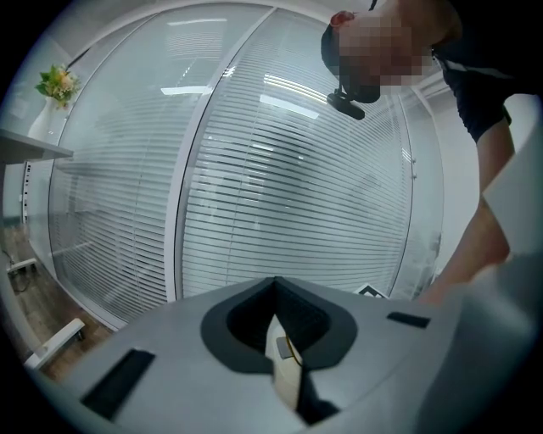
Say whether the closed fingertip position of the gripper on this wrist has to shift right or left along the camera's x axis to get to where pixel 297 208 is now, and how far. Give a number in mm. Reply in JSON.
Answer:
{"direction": "right", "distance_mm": 68}

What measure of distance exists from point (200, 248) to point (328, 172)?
1.499ft

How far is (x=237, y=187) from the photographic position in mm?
335

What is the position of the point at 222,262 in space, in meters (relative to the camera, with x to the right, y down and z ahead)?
(-0.145, 0.134, 0.352)

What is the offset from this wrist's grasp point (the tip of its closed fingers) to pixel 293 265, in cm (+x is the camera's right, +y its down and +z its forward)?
(6.4, 10.7, 29.0)

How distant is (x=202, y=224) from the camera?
1.071ft

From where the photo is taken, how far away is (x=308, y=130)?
354 millimetres

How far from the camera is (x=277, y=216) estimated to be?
0.369 m

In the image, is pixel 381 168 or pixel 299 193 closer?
pixel 299 193

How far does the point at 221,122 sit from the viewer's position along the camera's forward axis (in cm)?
29.8

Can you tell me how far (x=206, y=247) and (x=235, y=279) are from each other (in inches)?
5.25

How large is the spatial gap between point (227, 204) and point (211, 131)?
0.211m

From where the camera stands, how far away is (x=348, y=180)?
1.320 ft

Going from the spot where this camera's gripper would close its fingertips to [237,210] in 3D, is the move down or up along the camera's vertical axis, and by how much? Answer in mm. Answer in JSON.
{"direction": "up", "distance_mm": 70}

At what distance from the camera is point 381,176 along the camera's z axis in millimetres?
439

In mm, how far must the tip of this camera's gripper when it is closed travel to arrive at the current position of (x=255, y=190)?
274

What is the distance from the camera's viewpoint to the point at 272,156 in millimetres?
344

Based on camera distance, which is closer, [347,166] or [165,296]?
[165,296]

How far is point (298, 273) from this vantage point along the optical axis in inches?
16.03

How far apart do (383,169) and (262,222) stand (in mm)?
572

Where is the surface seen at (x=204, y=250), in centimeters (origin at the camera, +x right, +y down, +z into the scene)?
(-19.3, 9.7, 33.6)

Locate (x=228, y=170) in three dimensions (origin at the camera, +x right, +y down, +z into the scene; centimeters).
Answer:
(-11.7, -12.4, 32.4)

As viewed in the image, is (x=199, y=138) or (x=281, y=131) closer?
(x=199, y=138)

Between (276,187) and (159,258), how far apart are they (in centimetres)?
39.0

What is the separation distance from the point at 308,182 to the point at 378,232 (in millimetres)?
411
